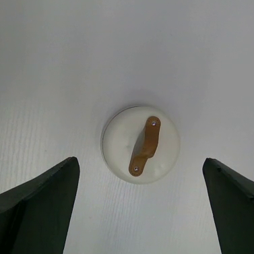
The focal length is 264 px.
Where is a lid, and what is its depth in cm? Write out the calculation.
Location: (164, 143)
Edge pixels: (123, 110), (158, 180)
Apparent size = sqrt((158 - 123)^2 + (180 - 110)^2) = 78 px
Real size: about 10.7 cm
Distance = focal length * real size / apparent size = 264 * 10.7 / 78 = 36.2 cm
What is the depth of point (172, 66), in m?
0.373
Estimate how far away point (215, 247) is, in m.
0.412
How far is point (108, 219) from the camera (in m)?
0.366
